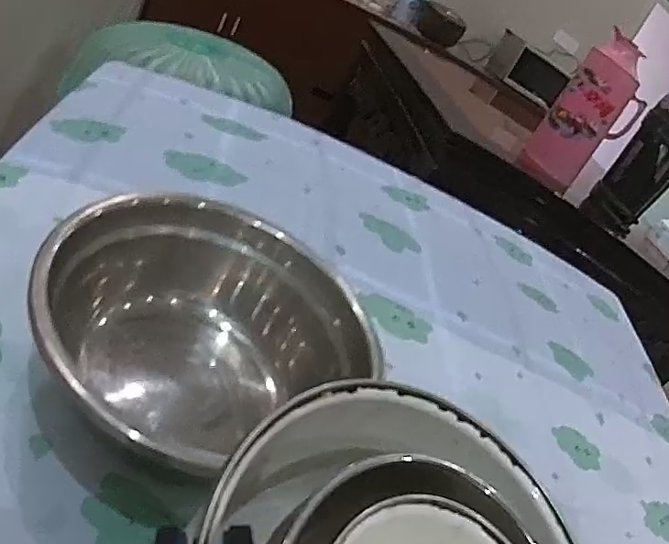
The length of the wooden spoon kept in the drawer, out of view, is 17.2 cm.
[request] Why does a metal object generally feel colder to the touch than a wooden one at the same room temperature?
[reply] Metal conducts heat away from the skin faster than wood does.
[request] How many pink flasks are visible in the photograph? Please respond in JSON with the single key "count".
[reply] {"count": 1}
[request] Please report the distance between the lens and the steel bowl at pixel column 201, row 335. [millimetres] Just the number.
[reply] 313
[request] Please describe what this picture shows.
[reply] The picture shows a shiny metal bowl and a stack of nested bowls on a table with a patterned cloth, with a pink flask and dark furniture in the background.
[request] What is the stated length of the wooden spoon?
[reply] 17.2 cm
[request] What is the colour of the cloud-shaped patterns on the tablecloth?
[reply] Green
[request] How far does the camera sit from the sideboard at pixel column 274, row 14? [millimetres] Just the number.
[reply] 2484
